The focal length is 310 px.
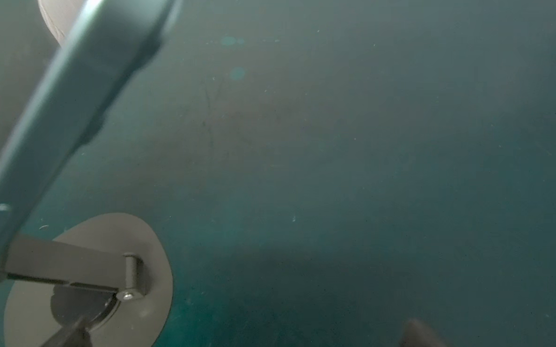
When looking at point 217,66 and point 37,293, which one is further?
point 217,66

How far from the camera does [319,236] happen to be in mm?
184

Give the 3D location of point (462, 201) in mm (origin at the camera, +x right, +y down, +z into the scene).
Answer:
(106, 15, 200)

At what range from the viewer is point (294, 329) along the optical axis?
157mm

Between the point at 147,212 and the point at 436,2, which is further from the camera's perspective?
the point at 436,2

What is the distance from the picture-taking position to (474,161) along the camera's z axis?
0.712ft

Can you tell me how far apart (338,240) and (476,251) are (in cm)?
7.1

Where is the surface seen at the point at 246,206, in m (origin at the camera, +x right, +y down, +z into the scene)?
(-0.020, 0.018, 0.192)

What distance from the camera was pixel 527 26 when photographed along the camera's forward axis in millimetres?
302

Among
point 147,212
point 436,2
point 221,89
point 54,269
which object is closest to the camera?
point 54,269

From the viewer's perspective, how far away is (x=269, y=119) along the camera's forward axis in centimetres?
23.2

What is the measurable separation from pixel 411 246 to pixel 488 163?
8.0 centimetres

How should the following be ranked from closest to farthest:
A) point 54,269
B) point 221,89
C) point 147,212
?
1. point 54,269
2. point 147,212
3. point 221,89

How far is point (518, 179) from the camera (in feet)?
0.691

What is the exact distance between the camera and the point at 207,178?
20.2 centimetres

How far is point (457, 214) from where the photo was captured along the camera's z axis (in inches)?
7.70

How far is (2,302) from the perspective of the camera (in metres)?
0.154

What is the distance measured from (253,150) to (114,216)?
97 millimetres

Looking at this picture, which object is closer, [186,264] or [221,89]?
[186,264]

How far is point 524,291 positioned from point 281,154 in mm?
141

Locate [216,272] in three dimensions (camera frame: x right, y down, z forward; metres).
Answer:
(-0.034, 0.050, 0.170)

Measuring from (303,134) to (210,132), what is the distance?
66mm
